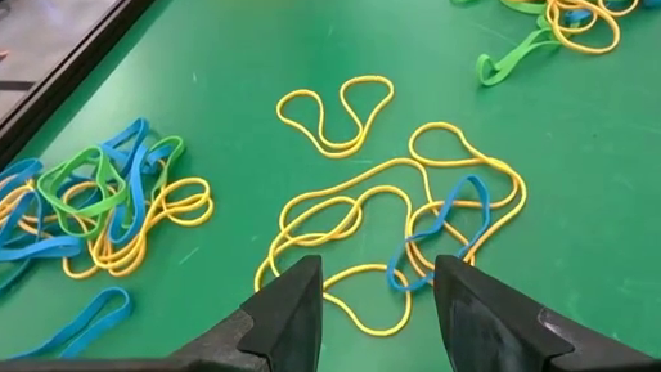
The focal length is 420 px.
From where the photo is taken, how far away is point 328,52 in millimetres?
341

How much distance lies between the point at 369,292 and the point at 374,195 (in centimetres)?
6.1

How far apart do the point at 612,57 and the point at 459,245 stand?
0.177 metres

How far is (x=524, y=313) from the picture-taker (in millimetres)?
70

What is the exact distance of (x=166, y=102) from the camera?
0.345 m

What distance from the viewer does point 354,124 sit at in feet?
0.935

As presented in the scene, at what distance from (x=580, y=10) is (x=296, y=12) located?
0.760ft

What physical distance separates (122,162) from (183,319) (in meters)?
0.128

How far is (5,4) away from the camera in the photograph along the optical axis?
9.039ft

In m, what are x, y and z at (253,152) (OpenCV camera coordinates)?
(-0.052, -0.023, 0.288)

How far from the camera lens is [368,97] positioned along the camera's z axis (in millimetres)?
298

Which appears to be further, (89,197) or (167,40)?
(167,40)

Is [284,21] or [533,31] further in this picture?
[284,21]

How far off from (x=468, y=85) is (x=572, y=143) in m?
0.079

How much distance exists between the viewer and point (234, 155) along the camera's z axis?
29.1 centimetres

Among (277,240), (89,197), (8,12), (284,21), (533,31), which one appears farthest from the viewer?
(8,12)

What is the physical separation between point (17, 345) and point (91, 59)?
274 millimetres

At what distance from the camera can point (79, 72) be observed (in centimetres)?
39.2

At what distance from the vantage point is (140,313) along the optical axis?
0.753ft

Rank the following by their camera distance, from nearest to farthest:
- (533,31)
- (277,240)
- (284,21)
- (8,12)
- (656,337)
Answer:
1. (656,337)
2. (277,240)
3. (533,31)
4. (284,21)
5. (8,12)

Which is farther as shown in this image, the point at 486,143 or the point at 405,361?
the point at 486,143

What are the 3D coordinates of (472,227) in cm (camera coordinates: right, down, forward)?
(7.6, 2.2, 21.9)

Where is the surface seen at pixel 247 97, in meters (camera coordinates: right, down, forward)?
(-0.064, -0.069, 0.328)
